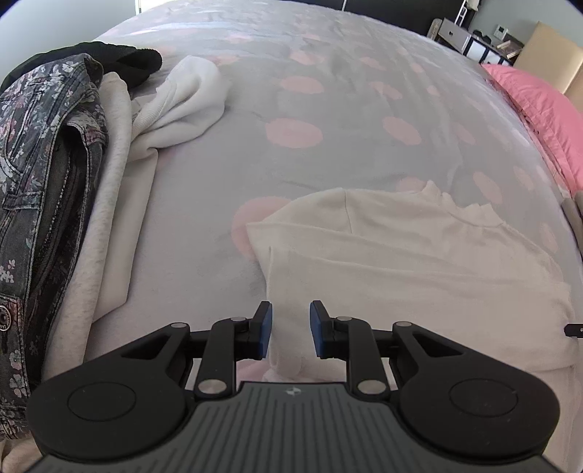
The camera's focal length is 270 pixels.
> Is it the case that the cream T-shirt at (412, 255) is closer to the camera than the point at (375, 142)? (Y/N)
Y.
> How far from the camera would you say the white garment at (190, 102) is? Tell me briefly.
Approximately 0.267 meters.
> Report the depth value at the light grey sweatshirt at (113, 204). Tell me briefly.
Roughly 0.183 meters.
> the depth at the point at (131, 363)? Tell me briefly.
I'd say 0.062 meters.
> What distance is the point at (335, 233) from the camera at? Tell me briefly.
0.245 meters from the camera.
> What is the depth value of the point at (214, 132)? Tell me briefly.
That's 0.298 meters.
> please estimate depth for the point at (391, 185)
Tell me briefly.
The camera is 0.305 meters from the point at (391, 185).
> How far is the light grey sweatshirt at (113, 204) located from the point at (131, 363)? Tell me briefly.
0.169 meters or so.
